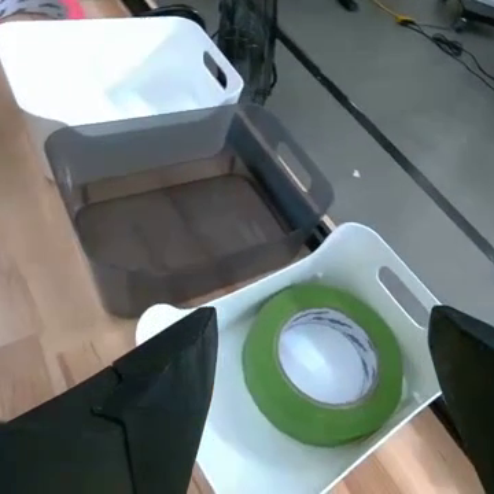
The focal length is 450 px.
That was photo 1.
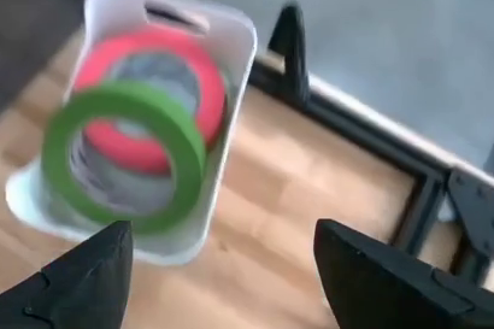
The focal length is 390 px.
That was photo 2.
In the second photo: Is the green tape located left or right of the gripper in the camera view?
Left
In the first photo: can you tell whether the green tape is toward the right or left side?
Right
